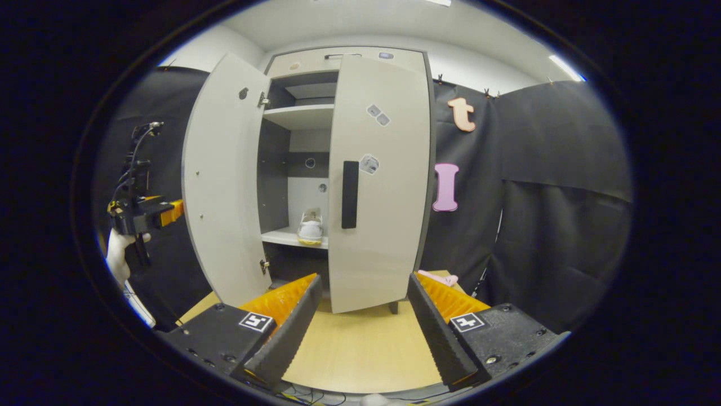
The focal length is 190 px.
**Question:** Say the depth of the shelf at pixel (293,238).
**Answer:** around 0.547 m

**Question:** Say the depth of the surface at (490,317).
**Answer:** around 0.057 m

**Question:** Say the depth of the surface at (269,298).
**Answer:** around 0.096 m

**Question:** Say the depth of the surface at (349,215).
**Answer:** around 0.394 m

